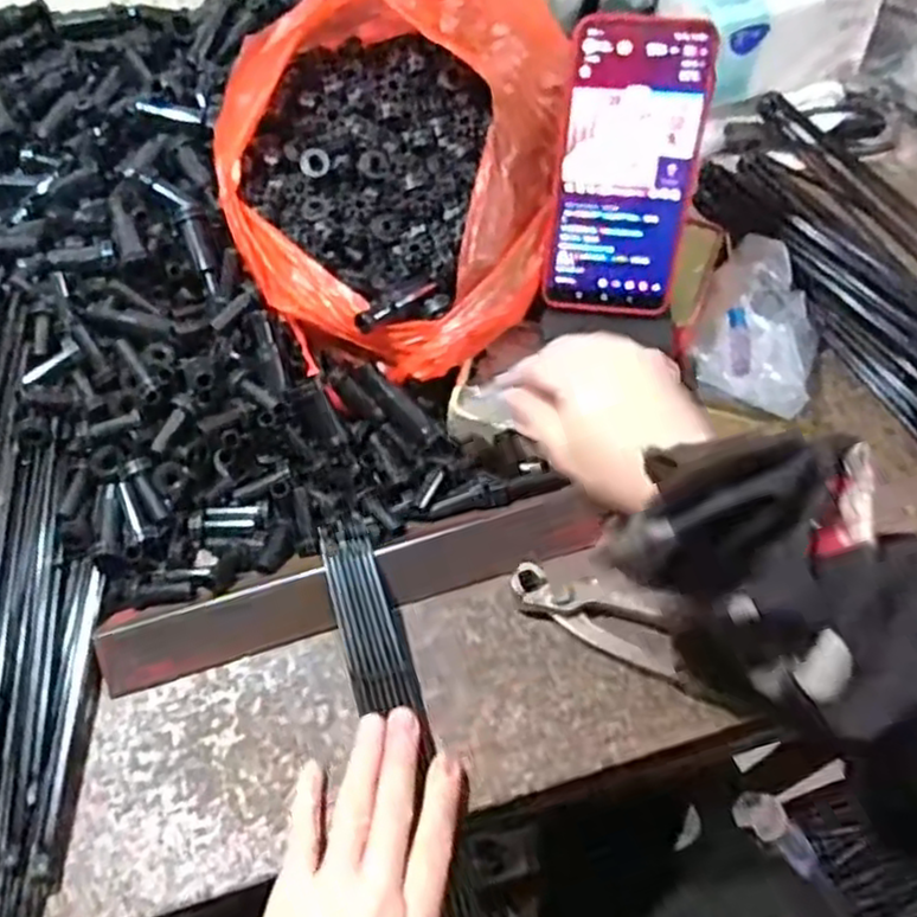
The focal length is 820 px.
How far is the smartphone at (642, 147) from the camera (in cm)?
47.7
